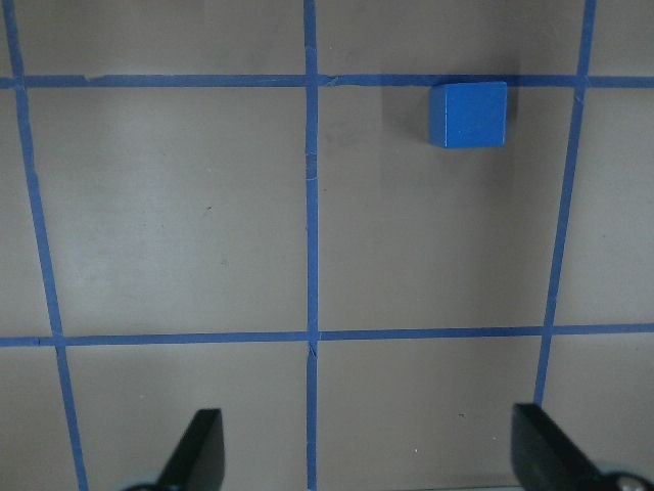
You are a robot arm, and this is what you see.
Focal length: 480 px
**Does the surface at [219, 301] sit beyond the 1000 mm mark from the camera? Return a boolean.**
False

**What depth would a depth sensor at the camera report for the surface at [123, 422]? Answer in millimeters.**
489

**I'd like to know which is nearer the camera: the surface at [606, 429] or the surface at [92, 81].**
surface at [92, 81]

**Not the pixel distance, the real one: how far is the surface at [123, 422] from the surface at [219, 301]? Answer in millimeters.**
170

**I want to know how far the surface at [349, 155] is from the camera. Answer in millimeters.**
427

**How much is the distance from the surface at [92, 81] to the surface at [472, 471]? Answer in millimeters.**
544

